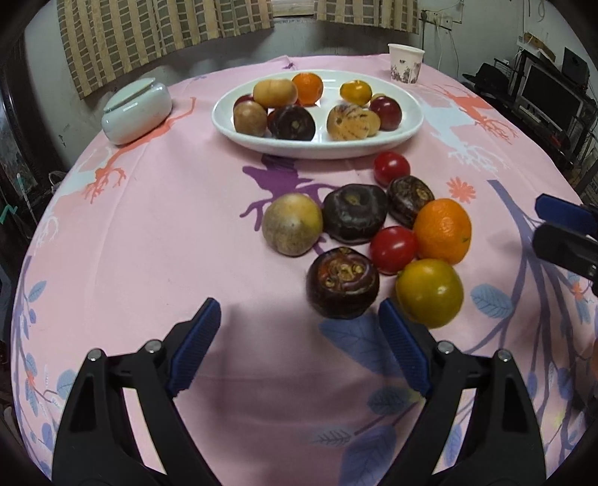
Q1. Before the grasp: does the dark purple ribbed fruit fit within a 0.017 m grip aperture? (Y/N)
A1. N

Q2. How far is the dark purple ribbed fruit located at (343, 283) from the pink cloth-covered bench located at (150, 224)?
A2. 0.171 m

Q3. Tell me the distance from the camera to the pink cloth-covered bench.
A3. 0.175 m

